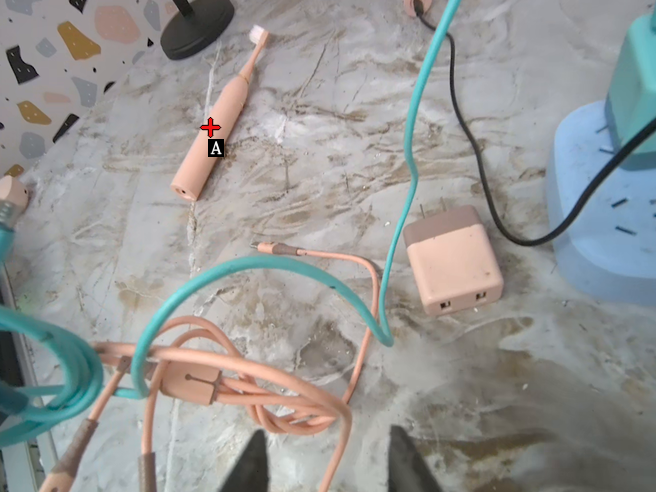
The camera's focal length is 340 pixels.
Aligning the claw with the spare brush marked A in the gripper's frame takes 115 mm left and 47 mm up.
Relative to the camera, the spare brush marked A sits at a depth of 317 mm.
